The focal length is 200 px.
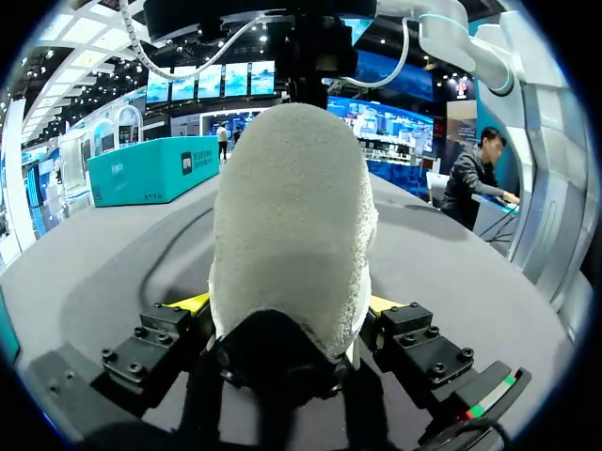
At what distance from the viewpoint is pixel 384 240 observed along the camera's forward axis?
9.60 inches

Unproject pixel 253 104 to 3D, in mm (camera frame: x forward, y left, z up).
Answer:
(4622, 1117, 3268)

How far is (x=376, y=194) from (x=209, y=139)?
0.526 metres

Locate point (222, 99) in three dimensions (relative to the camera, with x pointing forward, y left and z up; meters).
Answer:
(4.408, 1.978, 3.454)

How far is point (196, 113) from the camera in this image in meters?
4.446

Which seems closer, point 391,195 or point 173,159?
point 173,159

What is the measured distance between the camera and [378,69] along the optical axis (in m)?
2.042

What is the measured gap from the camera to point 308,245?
6.4cm

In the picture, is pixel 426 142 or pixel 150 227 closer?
pixel 150 227

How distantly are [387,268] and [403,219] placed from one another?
17.2 centimetres

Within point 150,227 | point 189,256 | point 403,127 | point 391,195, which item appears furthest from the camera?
point 403,127

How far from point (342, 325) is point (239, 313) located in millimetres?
36

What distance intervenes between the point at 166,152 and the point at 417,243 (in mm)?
478

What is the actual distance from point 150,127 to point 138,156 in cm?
629.2

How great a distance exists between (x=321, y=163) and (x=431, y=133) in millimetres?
3168

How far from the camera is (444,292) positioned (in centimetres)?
14.4

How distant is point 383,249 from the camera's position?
0.222m

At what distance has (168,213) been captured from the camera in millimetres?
310

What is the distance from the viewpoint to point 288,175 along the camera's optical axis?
0.216 ft

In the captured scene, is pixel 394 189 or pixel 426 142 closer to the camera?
pixel 394 189

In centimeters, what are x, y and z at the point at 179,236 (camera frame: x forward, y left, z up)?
(23.6, 15.5, -1.5)

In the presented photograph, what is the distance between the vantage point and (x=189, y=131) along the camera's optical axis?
4.583 meters

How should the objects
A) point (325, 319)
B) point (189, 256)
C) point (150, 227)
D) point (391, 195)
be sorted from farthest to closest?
point (391, 195), point (150, 227), point (189, 256), point (325, 319)
